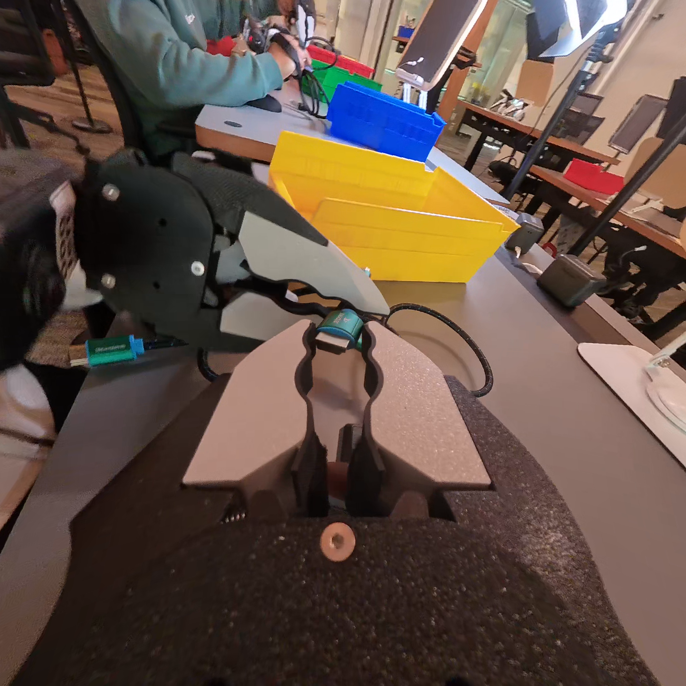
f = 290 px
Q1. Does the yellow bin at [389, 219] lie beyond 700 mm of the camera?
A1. Nope.

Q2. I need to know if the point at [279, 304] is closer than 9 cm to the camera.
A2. Nope.

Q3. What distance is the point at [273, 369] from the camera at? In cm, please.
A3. 9.6 cm from the camera.

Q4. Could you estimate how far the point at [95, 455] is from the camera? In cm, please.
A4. The point at [95, 455] sits about 17.4 cm away.

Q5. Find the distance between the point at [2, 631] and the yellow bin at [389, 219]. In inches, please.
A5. The distance is about 14.7 in.

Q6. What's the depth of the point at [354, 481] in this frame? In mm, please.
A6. Its depth is about 190 mm.

